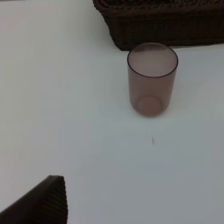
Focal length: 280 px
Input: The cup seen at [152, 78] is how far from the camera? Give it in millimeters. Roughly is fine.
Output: Roughly 352 mm.
